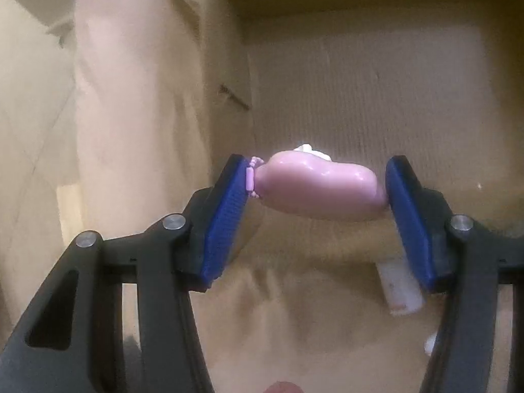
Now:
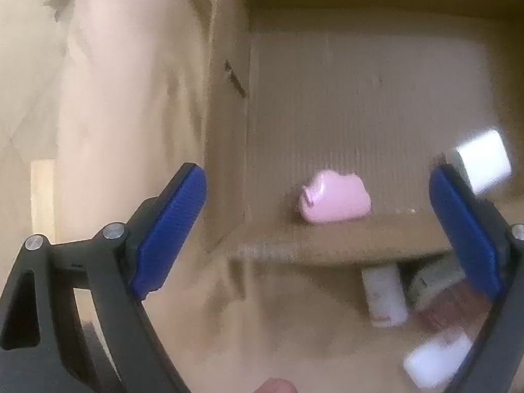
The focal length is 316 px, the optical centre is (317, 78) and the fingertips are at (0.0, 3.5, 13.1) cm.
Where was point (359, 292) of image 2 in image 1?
[377, 284]
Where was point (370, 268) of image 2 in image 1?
[384, 261]
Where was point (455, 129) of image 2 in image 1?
[456, 114]
